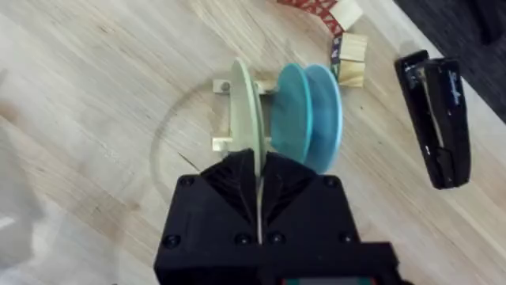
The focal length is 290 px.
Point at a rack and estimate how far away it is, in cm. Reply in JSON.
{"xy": [224, 111], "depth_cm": 34.9}
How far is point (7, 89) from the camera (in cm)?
31.6
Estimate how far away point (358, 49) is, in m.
0.330
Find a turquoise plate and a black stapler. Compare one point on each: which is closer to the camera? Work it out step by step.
Turquoise plate: pixel (292, 115), depth ~ 28.2 cm
Black stapler: pixel (439, 119), depth ~ 34.5 cm
Comparison: 28.2 < 34.5
Closer to the camera: turquoise plate
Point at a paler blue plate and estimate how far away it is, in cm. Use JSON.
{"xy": [326, 107], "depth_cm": 26.3}
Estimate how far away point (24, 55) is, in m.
0.313
